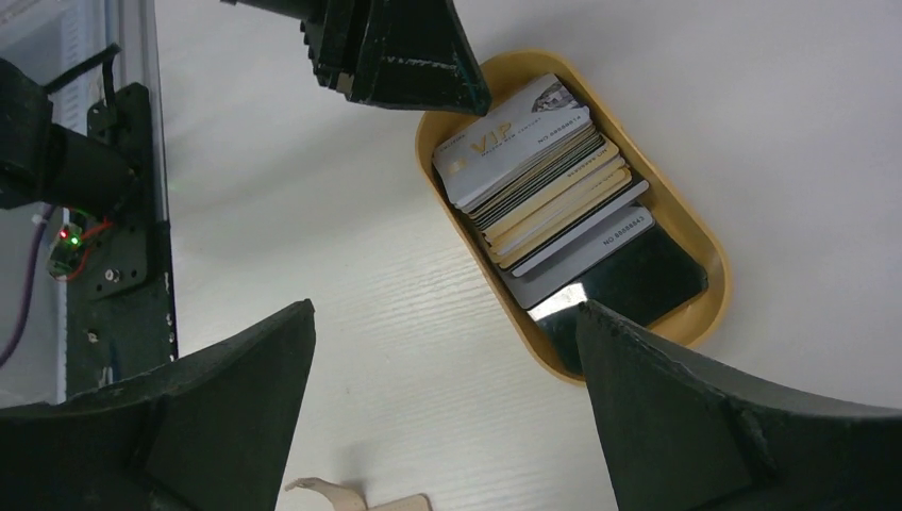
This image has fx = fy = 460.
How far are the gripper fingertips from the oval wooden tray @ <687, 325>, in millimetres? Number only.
149
